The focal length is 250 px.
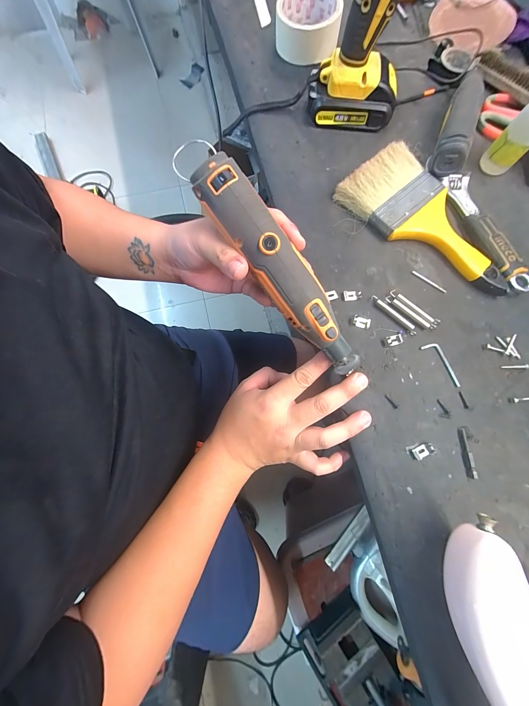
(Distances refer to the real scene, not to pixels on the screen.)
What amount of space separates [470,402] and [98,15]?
244.7 cm

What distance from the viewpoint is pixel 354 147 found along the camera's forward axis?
1.120 feet

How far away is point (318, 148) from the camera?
33.9 cm

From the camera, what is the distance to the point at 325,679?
49.2 cm

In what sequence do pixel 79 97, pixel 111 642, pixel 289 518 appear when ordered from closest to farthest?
1. pixel 111 642
2. pixel 289 518
3. pixel 79 97

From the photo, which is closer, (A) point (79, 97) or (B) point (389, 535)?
(B) point (389, 535)

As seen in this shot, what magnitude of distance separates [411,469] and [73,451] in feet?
1.01

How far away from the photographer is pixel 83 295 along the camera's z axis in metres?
0.23

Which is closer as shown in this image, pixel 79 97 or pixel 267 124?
pixel 267 124

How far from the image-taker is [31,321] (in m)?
0.17

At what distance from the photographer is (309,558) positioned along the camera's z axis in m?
0.55

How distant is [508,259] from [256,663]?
1.29 m

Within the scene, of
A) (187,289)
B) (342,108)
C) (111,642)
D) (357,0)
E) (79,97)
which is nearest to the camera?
(111,642)

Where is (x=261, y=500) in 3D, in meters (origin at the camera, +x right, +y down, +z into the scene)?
(-0.011, 0.561, 0.942)

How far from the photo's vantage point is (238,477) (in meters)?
0.29

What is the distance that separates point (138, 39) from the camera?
1350 mm

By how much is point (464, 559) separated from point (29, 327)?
15.51 inches

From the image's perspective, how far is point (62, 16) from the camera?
134.2 cm

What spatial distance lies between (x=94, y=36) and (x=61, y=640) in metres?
2.45

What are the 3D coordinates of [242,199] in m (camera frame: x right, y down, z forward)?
(-0.019, -0.130, 0.210)

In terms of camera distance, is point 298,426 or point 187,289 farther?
point 187,289

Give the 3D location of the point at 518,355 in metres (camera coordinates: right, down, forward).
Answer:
(0.284, 0.002, 0.277)

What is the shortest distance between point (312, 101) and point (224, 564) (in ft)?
2.40
